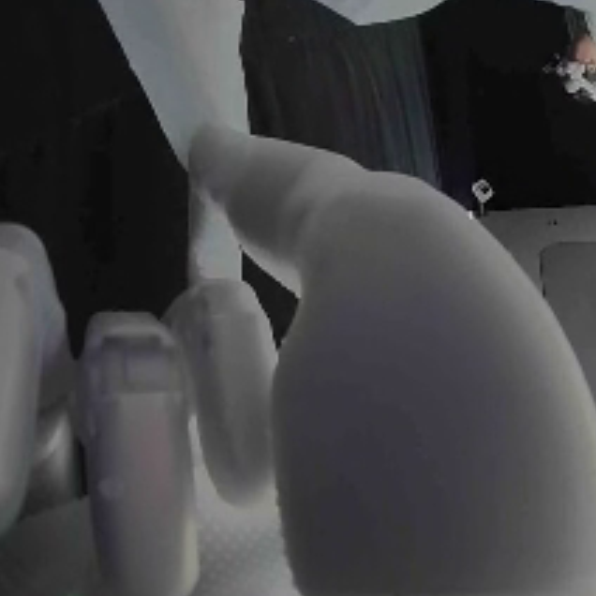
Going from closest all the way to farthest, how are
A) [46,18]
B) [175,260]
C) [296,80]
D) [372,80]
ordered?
[46,18] < [175,260] < [296,80] < [372,80]

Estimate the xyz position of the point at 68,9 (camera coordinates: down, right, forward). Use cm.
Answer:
(-33.0, -32.8, 42.1)

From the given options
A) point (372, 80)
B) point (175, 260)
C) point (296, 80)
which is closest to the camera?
point (175, 260)

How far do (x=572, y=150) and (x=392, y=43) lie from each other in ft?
5.085

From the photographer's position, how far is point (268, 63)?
0.859 m

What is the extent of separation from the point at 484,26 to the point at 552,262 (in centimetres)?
128.6

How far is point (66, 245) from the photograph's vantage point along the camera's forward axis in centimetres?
45.9

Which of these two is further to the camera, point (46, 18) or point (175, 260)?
point (175, 260)

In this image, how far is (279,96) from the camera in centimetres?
91.0

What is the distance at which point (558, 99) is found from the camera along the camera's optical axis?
207.8 centimetres

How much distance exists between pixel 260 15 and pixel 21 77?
607 mm

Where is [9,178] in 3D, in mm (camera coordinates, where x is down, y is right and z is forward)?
(-118, -364, 386)

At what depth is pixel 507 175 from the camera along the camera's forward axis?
246.2 centimetres

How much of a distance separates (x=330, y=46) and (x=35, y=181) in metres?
0.995

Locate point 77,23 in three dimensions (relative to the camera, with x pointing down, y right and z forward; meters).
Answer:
(-0.319, -0.320, 0.437)

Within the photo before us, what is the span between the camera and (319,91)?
1073mm

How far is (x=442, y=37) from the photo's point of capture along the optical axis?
7.200 feet

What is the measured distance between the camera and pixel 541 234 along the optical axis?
227.6 cm

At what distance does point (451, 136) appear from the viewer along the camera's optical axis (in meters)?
2.487

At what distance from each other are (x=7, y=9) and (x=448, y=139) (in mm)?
2669

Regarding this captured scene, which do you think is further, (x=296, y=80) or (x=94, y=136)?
(x=296, y=80)

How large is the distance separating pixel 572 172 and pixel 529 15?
929mm
